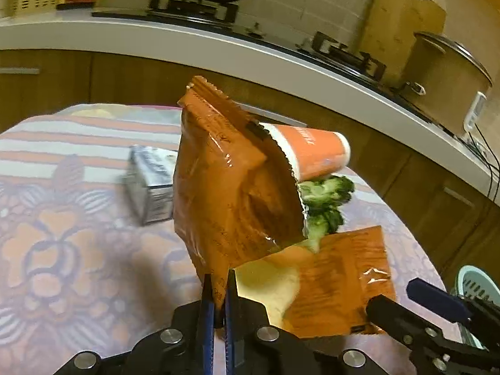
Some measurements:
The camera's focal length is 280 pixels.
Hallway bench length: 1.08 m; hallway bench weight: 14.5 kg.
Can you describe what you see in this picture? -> My gripper is holding up an orange wrapper above a table with a patterned cloth, where a paper cup, a small box, something green like broccoli and another orange packet lie, with a kitchen counter and stove behind.
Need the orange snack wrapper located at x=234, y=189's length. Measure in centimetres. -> About 7.5 cm.
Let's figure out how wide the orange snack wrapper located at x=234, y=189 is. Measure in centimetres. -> About 5.1 cm.
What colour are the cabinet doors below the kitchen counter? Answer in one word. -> Brown
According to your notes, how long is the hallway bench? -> 1.08 m
